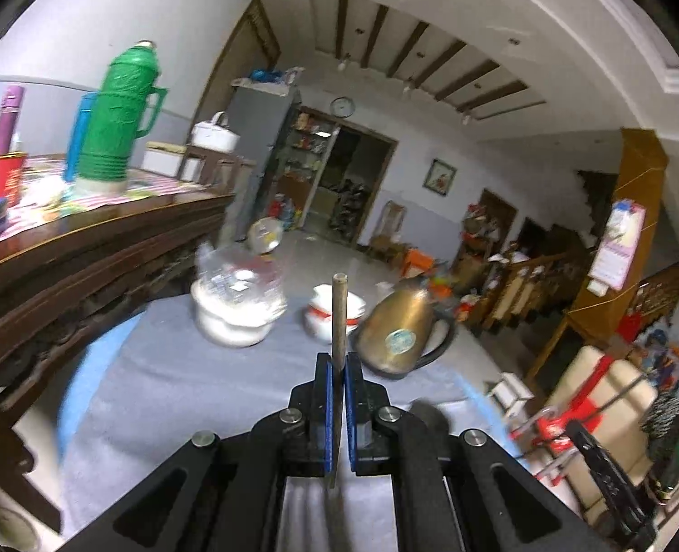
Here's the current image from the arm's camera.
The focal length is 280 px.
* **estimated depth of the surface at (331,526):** 23 cm
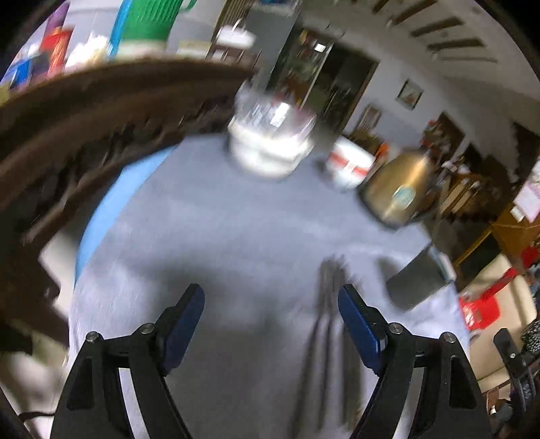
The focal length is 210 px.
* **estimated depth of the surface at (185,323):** 8 cm
